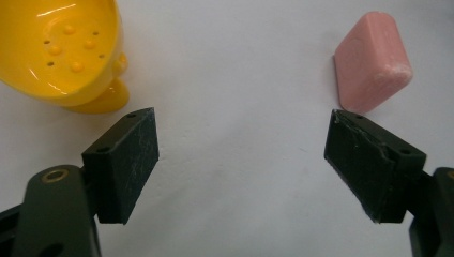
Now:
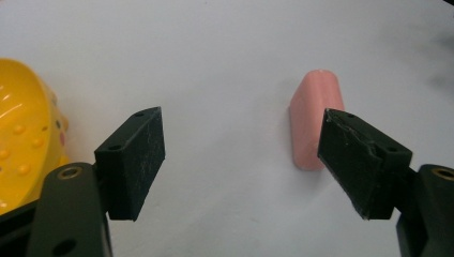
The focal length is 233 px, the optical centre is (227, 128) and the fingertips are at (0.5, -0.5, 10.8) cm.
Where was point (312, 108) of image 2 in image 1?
[367, 49]
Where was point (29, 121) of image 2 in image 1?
[80, 23]
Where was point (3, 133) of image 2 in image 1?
[53, 30]
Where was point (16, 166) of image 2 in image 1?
[69, 62]
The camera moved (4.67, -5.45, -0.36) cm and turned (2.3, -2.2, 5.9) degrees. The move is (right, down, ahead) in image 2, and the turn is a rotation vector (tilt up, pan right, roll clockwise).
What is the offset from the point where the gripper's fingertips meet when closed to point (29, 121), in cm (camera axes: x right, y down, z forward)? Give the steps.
Match in image 1: (80, 23)
Lens distortion: small
Without the rotation = (80, 23) rotated by (-2.3, 2.2, -5.9) degrees = (85, 51)
Disparity in y = 51 - 121 = -70 px
Pixels from centre = 51 - 128 = -77 px
Depth = (focal length × move down - pixels from centre × move ahead) / disparity = (233 × (-5.45) - (-77) × (-0.36)) / (-70) = (-1269.85 - 27.72) / (-70) = -1297.57 / (-70) = 18.5 cm
Right of the camera ≈ -15.9 cm
Down from the camera ≈ -0.6 cm
Offset = (right, down, depth) - fingertips = (-15.9, -0.6, 18.5) - (0.5, -0.5, 10.8) = (-16.4, -0.1, 7.7) cm
Between the fingers? no
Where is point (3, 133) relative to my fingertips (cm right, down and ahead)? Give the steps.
Match in image 1: (53, 30)
Lens distortion: small
Without the rotation = (53, 30) rotated by (-2.3, 2.2, -5.9) degrees = (61, 60)
Disparity in y = 60 - 133 = -73 px
Pixels from centre = 60 - 128 = -68 px
Depth = (focal length × move down - pixels from centre × move ahead) / disparity = (233 × (-5.45) - (-68) × (-0.36)) / (-73) = (-1269.85 - 24.48) / (-73) = -1294.33 / (-73) = 17.7 cm
Right of the camera = (x - centre x) × depth / focal length = (3 - 227) × 17.7 / 233 = -17.0 cm
Down from the camera = (y - centre y) × depth / focal length = (133 - 128) × 17.7 / 233 = 0.4 cm
Offset = (right, down, depth) - fingertips = (-17.0, 0.4, 17.7) - (0.5, -0.5, 10.8) = (-17.5, 0.9, 6.9) cm
Between the fingers? no
